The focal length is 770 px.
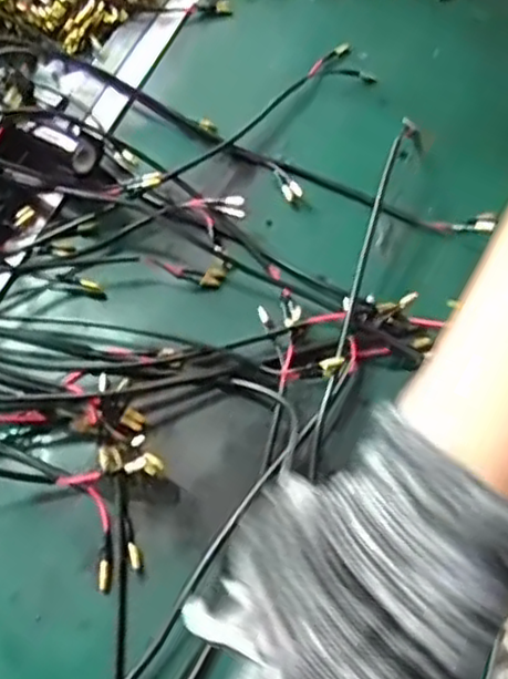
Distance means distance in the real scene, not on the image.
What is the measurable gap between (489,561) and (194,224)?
0.797 ft

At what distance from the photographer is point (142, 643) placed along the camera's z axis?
326 millimetres

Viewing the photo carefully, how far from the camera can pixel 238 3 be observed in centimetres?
49.5

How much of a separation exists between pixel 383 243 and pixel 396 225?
0.015m

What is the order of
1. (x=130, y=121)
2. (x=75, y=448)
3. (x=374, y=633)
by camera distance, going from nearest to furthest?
(x=374, y=633) → (x=75, y=448) → (x=130, y=121)

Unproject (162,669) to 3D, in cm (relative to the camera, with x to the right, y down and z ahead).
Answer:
(-3.7, 12.8, 31.9)

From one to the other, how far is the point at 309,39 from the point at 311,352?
0.765ft

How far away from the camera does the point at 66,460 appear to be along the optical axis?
1.207ft

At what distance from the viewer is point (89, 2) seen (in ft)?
1.577

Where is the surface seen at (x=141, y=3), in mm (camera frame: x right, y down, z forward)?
(-75, -222, 485)

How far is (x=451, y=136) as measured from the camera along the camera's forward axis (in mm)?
445

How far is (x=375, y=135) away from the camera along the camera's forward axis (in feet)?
1.537

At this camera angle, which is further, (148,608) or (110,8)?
(110,8)

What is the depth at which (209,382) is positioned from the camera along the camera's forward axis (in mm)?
373

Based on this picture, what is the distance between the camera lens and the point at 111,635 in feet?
1.078

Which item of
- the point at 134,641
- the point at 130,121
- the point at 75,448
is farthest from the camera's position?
the point at 130,121

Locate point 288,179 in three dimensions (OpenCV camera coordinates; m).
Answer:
(0.019, -0.089, 0.420)

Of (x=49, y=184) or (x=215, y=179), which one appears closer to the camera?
(x=49, y=184)

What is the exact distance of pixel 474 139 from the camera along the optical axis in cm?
44.1

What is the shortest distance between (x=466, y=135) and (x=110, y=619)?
317 mm

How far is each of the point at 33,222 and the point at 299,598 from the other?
0.266 metres

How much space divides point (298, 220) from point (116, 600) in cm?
20.8

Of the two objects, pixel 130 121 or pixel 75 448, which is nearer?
pixel 75 448
